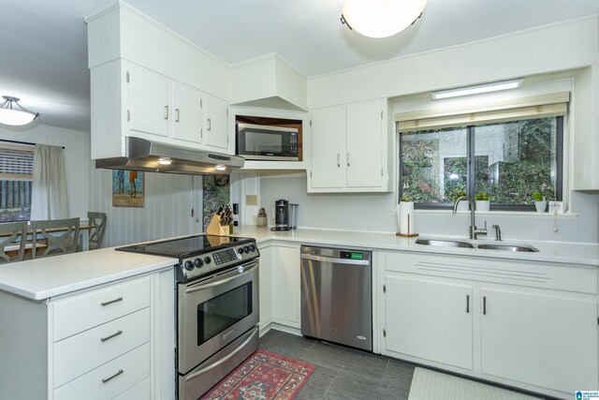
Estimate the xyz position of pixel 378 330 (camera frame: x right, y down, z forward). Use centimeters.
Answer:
(63, 104, 226)

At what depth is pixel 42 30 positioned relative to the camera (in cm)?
204

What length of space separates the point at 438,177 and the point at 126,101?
265 cm

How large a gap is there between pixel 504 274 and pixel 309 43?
2.18 m

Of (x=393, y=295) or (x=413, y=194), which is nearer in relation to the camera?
(x=393, y=295)

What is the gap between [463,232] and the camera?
2.50m

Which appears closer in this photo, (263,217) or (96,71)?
(96,71)

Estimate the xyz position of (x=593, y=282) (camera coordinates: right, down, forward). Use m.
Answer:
(1.75, 0.49, 1.68)

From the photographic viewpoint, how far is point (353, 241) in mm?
2355

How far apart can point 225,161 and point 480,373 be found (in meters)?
2.39

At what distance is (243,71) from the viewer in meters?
2.61

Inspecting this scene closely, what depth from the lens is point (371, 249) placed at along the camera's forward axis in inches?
89.4

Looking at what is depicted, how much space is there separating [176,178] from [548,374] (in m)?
4.17

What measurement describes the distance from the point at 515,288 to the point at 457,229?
0.75m

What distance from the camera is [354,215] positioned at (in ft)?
9.78

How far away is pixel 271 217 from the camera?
346 cm

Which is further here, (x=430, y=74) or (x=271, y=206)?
(x=271, y=206)

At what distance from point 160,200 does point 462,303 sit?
3.93 meters

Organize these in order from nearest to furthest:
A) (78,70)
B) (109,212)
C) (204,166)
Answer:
(204,166), (78,70), (109,212)

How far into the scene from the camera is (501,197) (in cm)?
249

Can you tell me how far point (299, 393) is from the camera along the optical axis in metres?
1.86

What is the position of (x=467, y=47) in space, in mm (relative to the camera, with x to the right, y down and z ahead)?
(1340, -1217, 2258)

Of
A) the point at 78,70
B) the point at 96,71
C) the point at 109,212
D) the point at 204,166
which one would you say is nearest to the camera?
the point at 96,71
